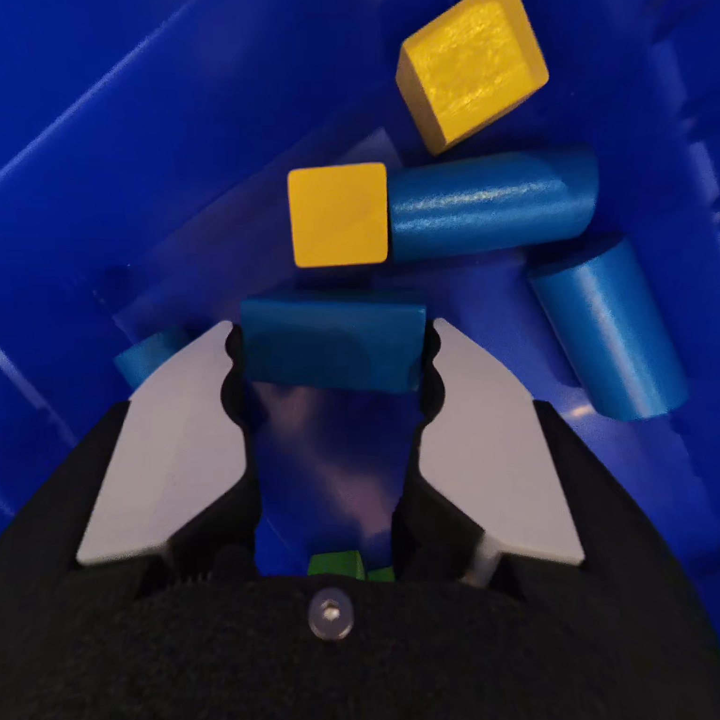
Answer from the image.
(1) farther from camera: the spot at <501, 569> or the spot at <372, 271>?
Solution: The spot at <372, 271>.
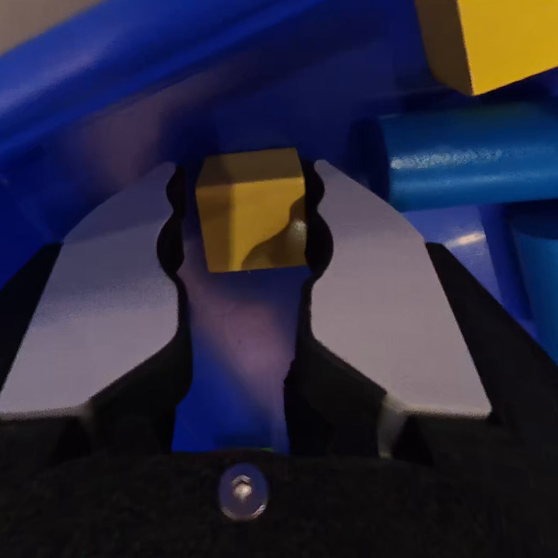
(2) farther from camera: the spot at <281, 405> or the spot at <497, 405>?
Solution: The spot at <281, 405>.
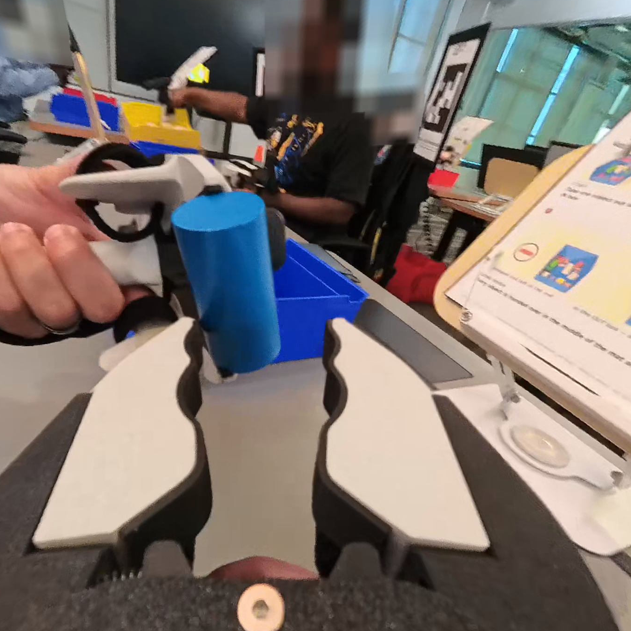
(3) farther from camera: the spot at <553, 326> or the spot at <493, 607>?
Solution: The spot at <553, 326>.
